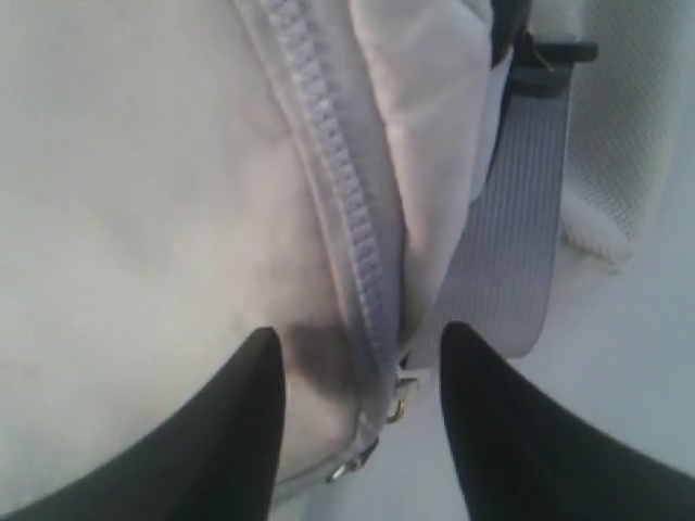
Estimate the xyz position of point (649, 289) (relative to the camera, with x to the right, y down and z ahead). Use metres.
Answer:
(0.105, 0.018, 0.188)

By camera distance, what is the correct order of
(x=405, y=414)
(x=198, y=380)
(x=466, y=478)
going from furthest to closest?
(x=405, y=414) > (x=198, y=380) > (x=466, y=478)

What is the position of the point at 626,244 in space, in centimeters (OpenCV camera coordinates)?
(9.5, 0.3, 18.4)

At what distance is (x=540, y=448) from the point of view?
70 millimetres

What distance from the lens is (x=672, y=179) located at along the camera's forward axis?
0.184 m

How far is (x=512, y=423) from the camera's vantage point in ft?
0.253

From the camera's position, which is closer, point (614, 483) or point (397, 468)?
point (614, 483)

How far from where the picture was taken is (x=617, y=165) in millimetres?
180

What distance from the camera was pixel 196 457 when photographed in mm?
72

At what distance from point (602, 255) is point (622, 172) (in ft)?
0.095

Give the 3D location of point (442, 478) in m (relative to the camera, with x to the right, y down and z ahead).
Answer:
(0.037, 0.093, 0.208)

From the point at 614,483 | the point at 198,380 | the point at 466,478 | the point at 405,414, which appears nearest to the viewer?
the point at 614,483

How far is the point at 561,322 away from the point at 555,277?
0.017 m

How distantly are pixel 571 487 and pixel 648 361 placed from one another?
0.500ft

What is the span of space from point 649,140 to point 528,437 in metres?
0.142

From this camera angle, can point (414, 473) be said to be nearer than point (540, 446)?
No

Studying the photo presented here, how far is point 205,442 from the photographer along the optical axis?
0.248ft

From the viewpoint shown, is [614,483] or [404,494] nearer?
[614,483]

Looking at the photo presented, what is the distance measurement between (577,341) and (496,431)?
0.131 meters

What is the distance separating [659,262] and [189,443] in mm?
172

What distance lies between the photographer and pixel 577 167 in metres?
0.183

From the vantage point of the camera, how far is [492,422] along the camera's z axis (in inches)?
3.19

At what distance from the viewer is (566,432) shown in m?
0.075
